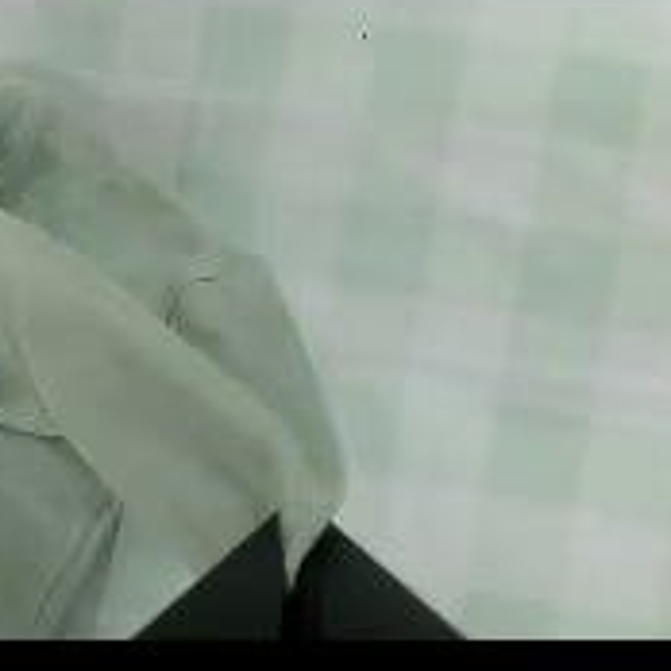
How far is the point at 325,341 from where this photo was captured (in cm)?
38.2

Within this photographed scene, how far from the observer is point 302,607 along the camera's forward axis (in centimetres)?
17.9

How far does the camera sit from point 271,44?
400 millimetres

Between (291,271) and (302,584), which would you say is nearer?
(302,584)

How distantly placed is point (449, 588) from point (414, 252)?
0.14 metres

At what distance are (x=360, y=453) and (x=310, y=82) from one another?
16.5 cm

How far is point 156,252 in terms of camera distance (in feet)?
1.24

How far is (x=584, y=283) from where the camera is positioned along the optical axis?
15.05 inches

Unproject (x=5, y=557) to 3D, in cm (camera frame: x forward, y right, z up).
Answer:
(35.2, -13.4, -9.1)

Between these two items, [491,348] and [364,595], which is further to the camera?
[491,348]

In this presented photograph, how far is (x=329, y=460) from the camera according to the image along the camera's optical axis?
1.220ft

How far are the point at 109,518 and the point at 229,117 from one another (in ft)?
0.60

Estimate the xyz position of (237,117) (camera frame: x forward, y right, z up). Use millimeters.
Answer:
(396, -44, 97)

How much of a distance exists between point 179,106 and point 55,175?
63mm

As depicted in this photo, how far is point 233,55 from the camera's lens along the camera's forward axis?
399 millimetres

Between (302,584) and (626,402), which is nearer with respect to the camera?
(302,584)

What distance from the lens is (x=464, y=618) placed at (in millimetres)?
368

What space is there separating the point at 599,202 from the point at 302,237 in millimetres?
128

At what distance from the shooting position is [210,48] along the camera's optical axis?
40.0cm

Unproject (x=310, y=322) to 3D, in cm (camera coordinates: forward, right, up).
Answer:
(38.3, -1.1, 0.6)

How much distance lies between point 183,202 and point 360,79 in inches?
3.77
